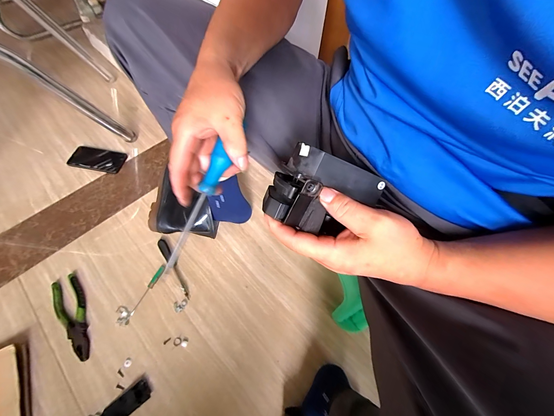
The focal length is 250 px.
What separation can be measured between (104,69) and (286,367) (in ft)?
4.17

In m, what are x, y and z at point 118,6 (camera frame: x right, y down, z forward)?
(-0.205, -0.261, 0.324)

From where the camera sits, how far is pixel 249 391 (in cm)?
51.2

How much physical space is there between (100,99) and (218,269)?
3.244 feet

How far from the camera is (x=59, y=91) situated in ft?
2.09

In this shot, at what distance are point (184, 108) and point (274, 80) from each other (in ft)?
0.53

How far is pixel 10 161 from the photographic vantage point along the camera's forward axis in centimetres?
78.4

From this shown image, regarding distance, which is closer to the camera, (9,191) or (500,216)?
(500,216)

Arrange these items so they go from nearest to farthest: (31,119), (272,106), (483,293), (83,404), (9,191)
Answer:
(483,293), (272,106), (83,404), (9,191), (31,119)

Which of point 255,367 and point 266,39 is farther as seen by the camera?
point 255,367

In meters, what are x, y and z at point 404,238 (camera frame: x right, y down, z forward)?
(0.108, 0.026, 0.211)

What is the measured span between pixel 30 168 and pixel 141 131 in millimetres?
340

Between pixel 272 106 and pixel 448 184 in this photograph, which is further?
pixel 272 106

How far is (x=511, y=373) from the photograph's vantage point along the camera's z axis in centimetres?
17.7

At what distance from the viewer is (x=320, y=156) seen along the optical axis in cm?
23.0

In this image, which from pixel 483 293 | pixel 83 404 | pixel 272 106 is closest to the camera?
pixel 483 293

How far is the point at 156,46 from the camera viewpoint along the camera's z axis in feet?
1.11

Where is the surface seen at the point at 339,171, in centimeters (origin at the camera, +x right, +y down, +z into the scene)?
(6.0, -3.5, 24.0)

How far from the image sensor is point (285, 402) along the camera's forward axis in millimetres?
504

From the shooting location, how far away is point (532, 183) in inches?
8.03

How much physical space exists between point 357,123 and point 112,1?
353mm

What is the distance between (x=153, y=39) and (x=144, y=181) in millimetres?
513

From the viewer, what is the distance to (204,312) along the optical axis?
0.58m
